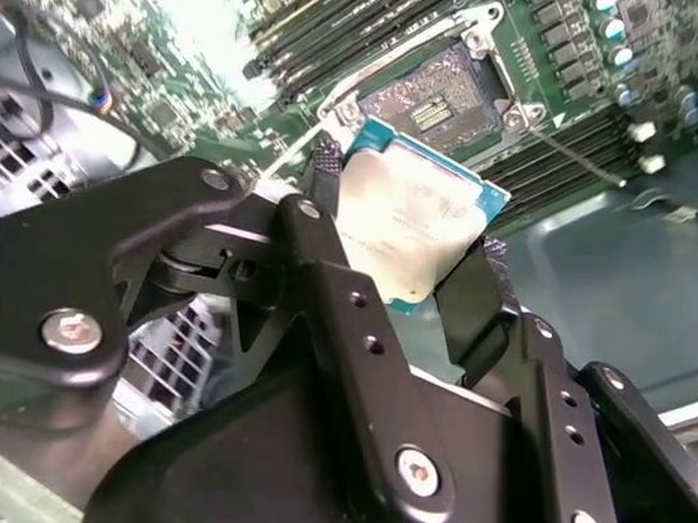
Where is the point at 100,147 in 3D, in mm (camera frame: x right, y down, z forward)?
(-145, -66, 305)

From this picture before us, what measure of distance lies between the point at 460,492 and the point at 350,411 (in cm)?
2.0

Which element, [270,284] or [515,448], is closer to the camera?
[515,448]

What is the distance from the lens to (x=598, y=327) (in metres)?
0.231

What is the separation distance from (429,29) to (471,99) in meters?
0.040

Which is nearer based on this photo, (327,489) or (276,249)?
(327,489)

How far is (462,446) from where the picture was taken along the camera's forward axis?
0.079 m

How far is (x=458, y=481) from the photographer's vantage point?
7.2cm

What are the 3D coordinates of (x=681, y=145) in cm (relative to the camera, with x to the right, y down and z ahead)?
(17.9, -6.3, 27.4)

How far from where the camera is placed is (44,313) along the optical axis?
0.062m

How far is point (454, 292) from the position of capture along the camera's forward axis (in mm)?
150

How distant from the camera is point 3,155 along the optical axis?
0.282m

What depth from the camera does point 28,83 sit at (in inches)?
10.53

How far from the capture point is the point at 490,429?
0.086m

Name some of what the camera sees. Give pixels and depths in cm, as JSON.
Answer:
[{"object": "cpu", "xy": [409, 216], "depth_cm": 14.3}]

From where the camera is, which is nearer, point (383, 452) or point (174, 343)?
point (383, 452)

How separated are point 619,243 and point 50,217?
0.259 m

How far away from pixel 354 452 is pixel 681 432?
169mm
